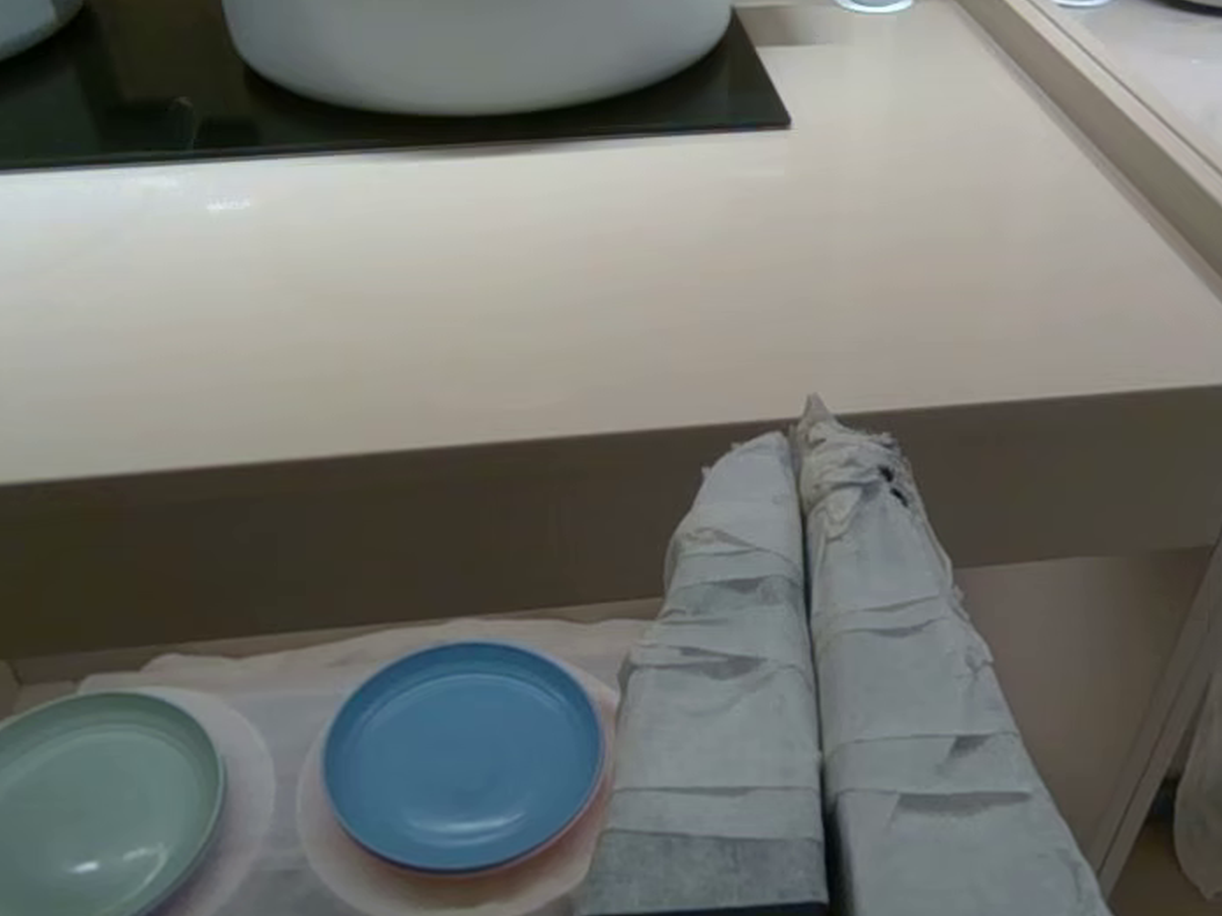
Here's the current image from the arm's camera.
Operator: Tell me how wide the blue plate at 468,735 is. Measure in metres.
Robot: Probably around 0.191 m.
